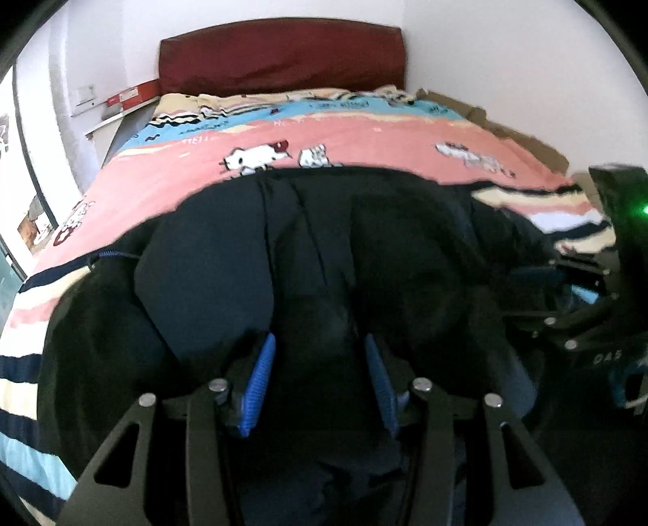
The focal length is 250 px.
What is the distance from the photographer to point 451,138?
2.160ft

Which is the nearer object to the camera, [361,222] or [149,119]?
[361,222]

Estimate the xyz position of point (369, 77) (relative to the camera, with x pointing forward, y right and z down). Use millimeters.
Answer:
(1131, 288, -1173)

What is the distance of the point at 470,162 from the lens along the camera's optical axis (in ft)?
1.686

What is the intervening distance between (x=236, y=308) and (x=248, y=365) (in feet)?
0.140

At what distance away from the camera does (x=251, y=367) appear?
0.273 ft

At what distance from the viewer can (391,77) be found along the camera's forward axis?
3.788ft

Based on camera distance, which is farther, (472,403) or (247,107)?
(247,107)

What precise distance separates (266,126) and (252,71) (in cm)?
74.5

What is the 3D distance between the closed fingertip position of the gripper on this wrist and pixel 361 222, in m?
0.081

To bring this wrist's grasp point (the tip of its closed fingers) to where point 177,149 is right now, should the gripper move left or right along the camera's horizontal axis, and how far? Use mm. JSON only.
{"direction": "left", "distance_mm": 396}

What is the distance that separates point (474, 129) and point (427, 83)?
60.6 centimetres

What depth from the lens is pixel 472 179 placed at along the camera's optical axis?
435mm

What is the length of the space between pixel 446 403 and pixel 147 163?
73.4 cm

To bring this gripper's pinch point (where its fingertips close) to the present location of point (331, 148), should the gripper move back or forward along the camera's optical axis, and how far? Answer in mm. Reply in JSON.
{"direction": "forward", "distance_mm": 374}

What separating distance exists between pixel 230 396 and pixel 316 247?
0.340 feet

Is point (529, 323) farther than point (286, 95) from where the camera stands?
No

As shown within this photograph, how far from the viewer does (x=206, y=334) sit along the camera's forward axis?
0.352 feet

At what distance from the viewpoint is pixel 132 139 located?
685 millimetres

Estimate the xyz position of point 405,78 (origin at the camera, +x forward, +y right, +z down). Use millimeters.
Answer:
(1196, 554, -1283)

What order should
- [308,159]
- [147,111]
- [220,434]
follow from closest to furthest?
[220,434] → [308,159] → [147,111]

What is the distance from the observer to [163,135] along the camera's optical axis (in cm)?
70.3

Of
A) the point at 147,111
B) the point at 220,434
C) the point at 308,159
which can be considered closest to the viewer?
the point at 220,434

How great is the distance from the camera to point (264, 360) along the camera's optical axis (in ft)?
0.302

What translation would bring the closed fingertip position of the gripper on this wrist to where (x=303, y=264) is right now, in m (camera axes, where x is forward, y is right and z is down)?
(0.016, -0.011, -0.040)

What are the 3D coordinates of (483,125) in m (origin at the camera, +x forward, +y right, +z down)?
(0.790, 0.727, -0.663)

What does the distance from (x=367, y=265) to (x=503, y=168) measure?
27.20 inches
